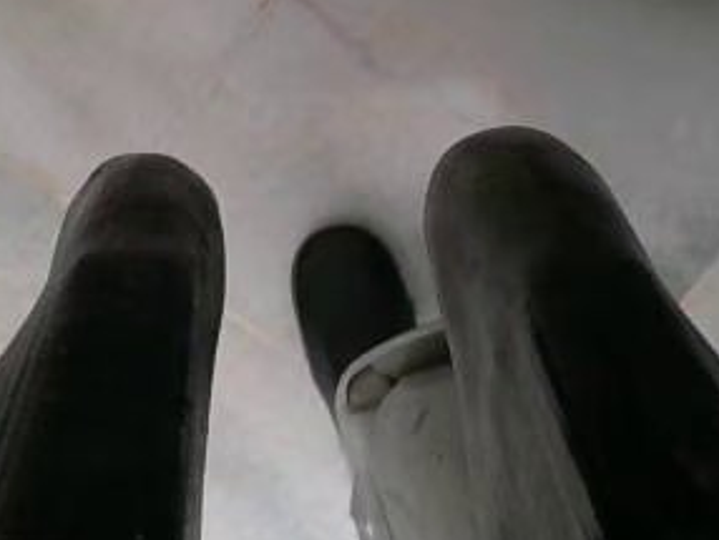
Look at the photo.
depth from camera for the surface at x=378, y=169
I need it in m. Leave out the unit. 0.645
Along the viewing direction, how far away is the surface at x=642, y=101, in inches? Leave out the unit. 25.6
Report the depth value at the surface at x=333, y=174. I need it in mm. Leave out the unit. 644
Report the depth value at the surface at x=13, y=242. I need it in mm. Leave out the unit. 640
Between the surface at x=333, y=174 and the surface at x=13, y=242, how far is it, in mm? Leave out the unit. 209
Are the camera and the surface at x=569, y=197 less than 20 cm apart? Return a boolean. True
